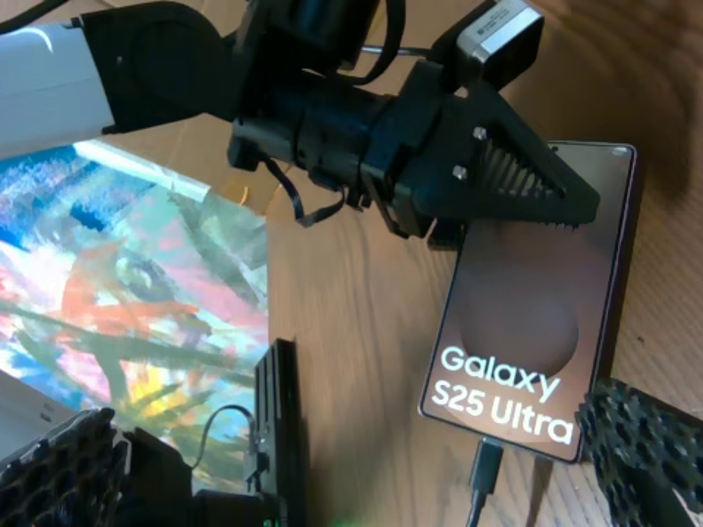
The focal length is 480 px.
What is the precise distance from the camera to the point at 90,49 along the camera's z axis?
213 millimetres

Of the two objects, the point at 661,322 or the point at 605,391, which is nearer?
the point at 605,391

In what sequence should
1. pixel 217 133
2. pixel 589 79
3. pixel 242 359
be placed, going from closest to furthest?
pixel 589 79, pixel 217 133, pixel 242 359

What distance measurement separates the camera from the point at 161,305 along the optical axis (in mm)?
1000

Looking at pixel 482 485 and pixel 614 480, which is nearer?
pixel 614 480

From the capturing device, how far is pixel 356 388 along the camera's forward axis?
0.403 m

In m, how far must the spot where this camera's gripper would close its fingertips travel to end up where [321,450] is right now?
0.349

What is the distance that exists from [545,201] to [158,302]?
929 millimetres

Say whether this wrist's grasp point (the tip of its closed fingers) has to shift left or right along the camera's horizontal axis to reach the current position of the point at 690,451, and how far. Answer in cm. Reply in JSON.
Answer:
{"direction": "right", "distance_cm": 5.1}

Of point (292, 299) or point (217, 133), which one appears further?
point (217, 133)

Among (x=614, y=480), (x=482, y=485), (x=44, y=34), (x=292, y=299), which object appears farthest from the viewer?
(x=292, y=299)

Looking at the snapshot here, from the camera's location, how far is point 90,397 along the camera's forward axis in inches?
46.00

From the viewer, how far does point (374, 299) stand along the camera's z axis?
0.427 meters

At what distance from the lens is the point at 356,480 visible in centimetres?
36.0

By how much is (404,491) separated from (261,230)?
66.6cm

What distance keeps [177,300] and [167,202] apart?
0.804 feet

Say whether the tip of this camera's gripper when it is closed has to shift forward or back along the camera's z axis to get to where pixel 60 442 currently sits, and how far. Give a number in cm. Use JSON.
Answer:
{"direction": "back", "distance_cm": 1.8}

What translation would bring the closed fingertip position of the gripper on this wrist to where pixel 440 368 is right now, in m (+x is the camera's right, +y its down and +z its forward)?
(0.051, 0.021, 0.160)

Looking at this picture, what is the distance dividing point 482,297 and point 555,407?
6.3cm

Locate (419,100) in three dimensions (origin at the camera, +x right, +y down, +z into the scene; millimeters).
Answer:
(31, -76, 222)

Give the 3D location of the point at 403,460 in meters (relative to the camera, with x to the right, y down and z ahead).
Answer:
(0.035, 0.134, 0.324)

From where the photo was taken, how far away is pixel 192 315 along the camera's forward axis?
1.028 metres

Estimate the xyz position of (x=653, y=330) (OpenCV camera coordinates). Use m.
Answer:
(0.133, 0.029, 0.214)

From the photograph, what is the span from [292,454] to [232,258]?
0.572 m

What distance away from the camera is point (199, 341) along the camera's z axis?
1084 millimetres

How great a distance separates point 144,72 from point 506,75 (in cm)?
19.5

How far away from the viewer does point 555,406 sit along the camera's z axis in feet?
0.736
